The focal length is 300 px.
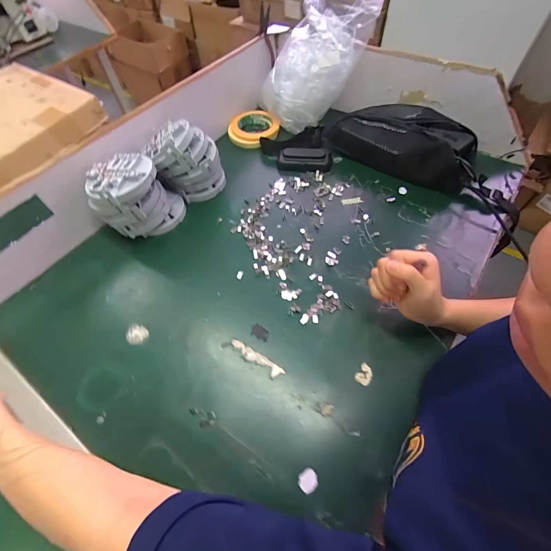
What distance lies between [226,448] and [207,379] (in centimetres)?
8.5

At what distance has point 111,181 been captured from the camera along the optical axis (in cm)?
43.7

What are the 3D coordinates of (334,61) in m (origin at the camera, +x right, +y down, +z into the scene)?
(0.109, -0.395, 0.556)

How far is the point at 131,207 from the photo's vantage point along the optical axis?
0.45 m

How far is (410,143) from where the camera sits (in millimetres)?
525

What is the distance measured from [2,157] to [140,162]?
0.953 feet

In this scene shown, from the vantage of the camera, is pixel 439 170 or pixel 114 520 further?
pixel 439 170

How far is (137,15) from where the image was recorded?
6.301 ft

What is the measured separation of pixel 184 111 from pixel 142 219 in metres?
0.35

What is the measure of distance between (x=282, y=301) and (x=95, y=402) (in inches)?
10.75

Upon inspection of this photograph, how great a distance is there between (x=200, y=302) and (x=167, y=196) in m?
0.21

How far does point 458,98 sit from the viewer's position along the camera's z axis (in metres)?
0.57

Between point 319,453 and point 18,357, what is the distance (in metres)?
0.42

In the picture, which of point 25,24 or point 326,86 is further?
point 25,24

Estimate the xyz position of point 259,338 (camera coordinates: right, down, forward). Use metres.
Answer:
(-0.022, 0.087, 0.414)

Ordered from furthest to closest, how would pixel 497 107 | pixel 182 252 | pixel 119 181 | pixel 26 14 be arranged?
1. pixel 26 14
2. pixel 497 107
3. pixel 182 252
4. pixel 119 181

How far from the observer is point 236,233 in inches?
20.61

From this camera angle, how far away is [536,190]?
128.6 cm

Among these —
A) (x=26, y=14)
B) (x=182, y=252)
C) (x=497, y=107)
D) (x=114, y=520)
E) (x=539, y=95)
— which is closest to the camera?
(x=114, y=520)

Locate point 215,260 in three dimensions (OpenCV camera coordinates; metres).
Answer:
(-0.099, -0.025, 0.495)

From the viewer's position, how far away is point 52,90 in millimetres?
619

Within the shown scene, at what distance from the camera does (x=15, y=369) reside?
0.41 meters

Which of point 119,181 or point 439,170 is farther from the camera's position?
point 439,170
